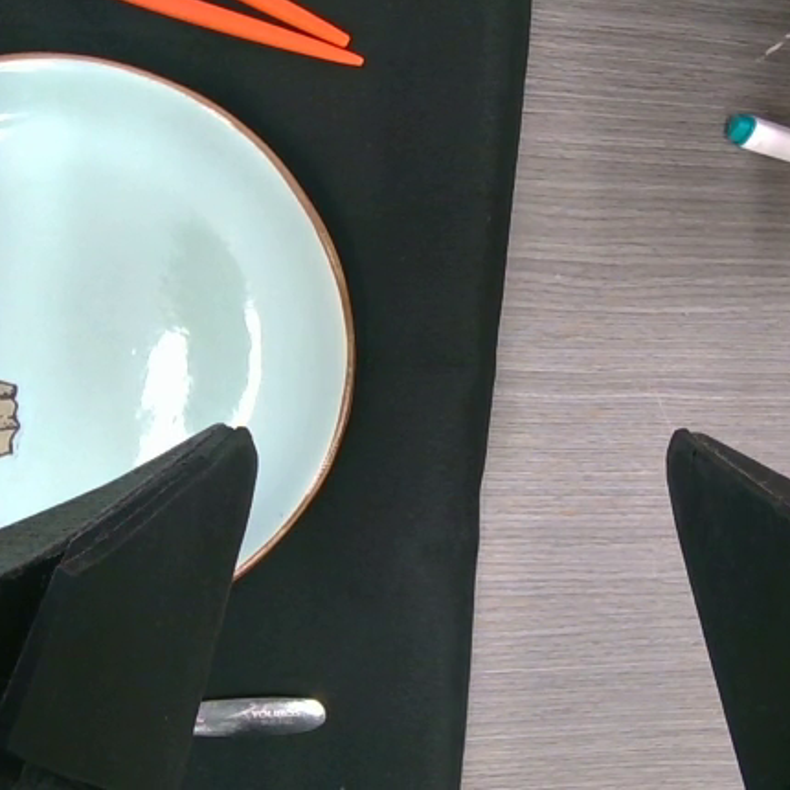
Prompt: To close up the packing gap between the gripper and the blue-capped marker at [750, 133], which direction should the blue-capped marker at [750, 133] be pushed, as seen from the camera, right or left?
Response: left

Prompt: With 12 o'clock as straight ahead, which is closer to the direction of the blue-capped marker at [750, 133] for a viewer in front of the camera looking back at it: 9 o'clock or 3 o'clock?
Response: 9 o'clock

